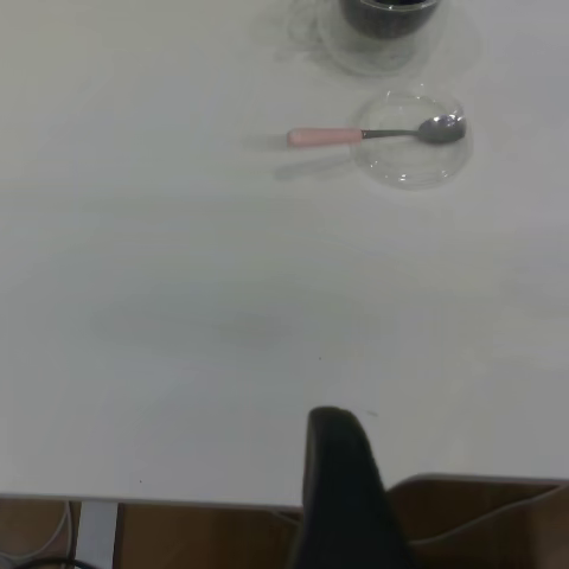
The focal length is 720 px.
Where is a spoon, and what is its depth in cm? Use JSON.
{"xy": [443, 129], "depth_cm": 55.6}
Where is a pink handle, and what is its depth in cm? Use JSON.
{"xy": [301, 136], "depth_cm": 56.3}
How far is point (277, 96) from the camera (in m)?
0.582
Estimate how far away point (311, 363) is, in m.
0.488
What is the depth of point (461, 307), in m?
0.501
